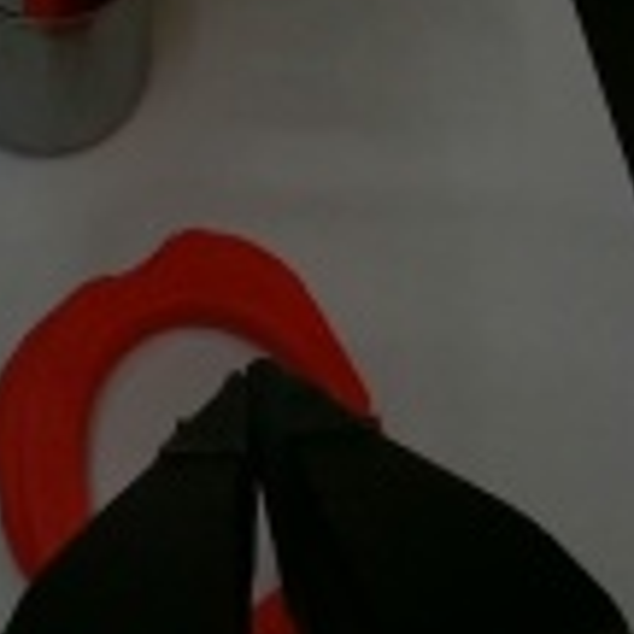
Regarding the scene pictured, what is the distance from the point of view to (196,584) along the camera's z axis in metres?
0.086

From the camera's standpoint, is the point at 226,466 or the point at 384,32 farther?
the point at 384,32

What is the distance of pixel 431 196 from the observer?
0.856 ft

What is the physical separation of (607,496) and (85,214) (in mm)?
142

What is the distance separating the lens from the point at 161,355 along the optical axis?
0.222 metres

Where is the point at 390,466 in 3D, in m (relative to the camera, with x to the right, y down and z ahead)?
(0.008, 0.013, 0.106)

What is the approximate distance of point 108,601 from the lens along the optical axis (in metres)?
0.083

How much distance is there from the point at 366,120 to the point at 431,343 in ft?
0.194

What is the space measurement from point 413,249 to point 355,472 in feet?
0.491

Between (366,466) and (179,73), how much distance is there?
0.179m

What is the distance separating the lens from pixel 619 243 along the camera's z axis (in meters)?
0.265

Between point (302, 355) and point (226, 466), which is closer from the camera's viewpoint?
point (226, 466)

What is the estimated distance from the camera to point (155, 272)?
0.225 meters

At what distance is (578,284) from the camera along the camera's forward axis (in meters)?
0.256

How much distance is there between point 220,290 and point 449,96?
9.5cm

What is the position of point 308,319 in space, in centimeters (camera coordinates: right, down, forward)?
(-0.3, 0.0, 22.6)

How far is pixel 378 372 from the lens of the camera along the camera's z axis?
0.232 m

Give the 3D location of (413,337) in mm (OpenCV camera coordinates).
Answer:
(24, 4, 239)

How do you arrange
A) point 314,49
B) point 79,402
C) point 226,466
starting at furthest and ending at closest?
1. point 314,49
2. point 79,402
3. point 226,466

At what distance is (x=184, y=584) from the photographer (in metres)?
0.086

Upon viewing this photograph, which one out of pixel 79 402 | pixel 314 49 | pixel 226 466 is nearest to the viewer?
pixel 226 466

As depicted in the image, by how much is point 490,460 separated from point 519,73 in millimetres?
106

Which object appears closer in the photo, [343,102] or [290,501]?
[290,501]
